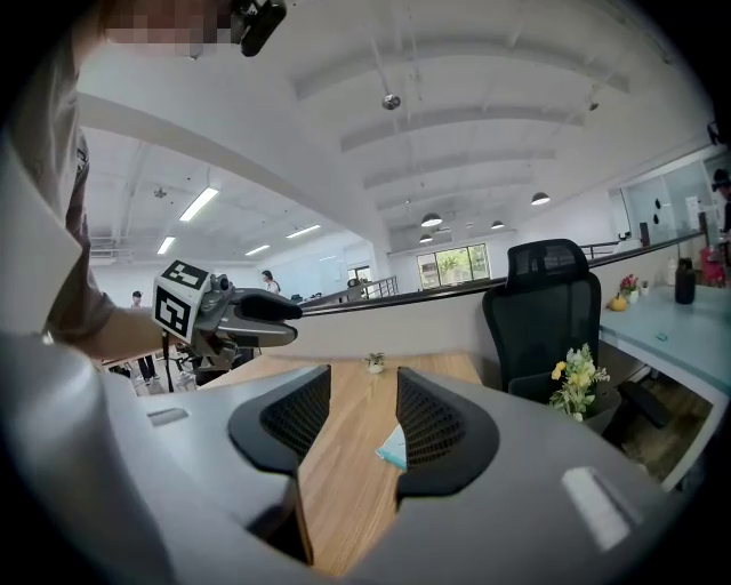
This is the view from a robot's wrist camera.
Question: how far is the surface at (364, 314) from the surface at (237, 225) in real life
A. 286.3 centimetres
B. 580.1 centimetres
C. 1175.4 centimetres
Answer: B.

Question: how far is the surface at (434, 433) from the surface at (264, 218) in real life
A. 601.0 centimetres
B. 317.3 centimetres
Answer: A.

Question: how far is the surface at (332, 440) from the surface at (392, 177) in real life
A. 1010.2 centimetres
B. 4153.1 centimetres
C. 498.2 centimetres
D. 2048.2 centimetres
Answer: C.

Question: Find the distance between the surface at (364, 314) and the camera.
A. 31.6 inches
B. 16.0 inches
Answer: A.

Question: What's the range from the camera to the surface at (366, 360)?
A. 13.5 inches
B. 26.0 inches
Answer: B.

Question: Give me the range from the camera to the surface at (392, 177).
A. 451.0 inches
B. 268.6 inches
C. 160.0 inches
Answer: C.

